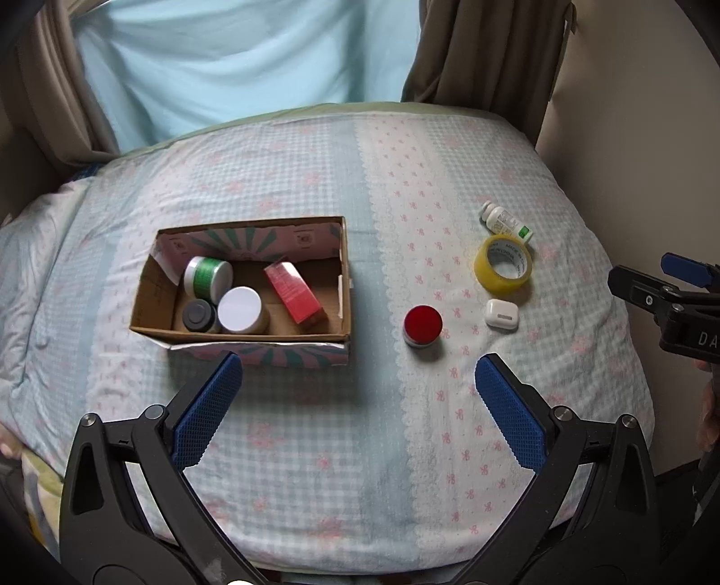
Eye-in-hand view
* **pixel [462, 403] distance to camera:** 13.1 inches.
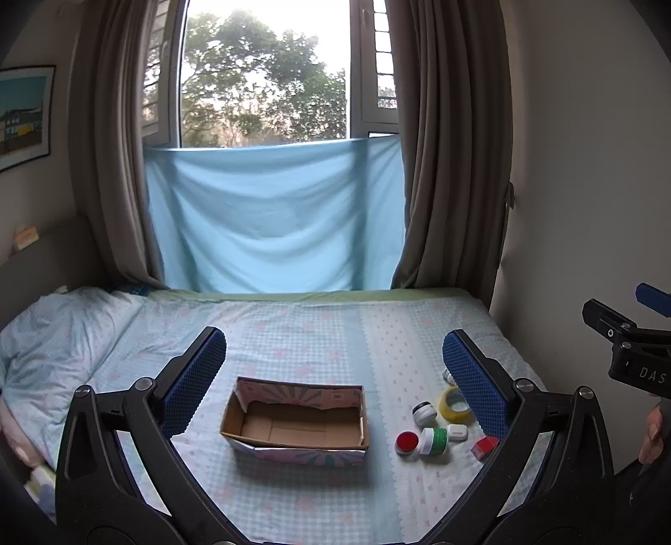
* **pixel [271, 434] distance to camera:** 20.1 inches.
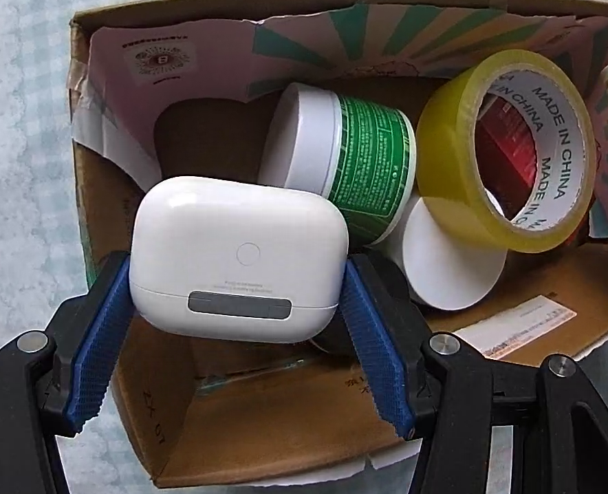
* **pixel [150, 158] distance to camera:** 7.3 inches.
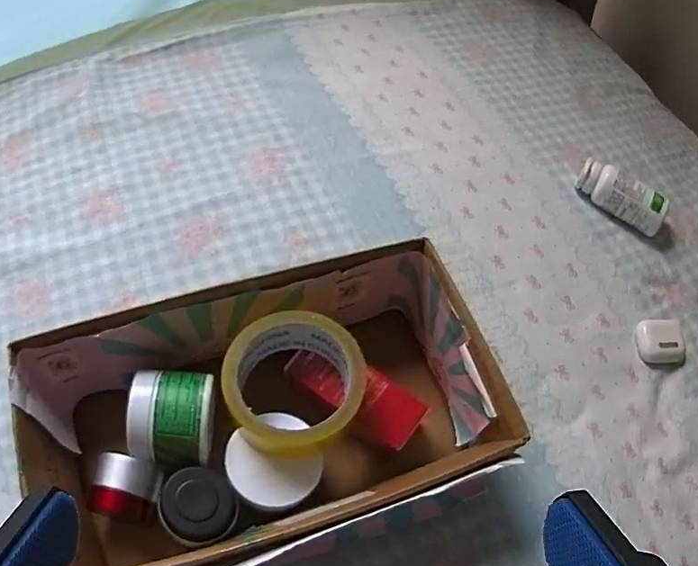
* **pixel [14, 296] distance to camera:** 17.7 inches.
